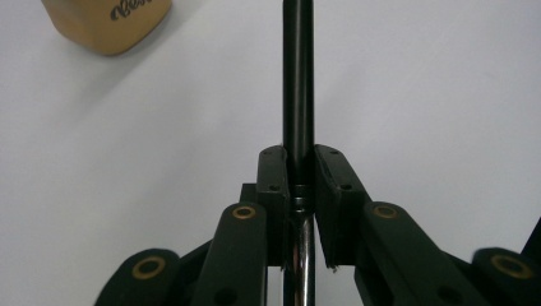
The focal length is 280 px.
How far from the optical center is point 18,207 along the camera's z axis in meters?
0.17

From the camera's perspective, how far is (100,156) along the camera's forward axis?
183 millimetres

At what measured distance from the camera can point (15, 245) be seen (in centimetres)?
16.7

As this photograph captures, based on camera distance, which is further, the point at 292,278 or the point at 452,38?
the point at 452,38

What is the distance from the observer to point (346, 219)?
7.3 centimetres

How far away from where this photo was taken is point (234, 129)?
0.19 meters

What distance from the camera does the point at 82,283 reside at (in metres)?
0.16

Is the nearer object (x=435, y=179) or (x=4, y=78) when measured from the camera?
(x=435, y=179)

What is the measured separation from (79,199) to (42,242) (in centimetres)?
3.2

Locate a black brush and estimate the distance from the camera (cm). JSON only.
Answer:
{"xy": [296, 77], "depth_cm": 8.4}

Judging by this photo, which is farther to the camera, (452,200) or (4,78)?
(4,78)

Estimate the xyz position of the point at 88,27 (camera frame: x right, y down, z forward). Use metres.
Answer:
(-0.116, -0.080, 0.174)

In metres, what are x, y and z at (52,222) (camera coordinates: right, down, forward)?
(-0.136, 0.044, 0.171)

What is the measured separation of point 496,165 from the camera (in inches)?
7.12

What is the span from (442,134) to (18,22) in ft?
1.07

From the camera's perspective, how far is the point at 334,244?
74 mm

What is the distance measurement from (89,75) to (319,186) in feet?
0.65
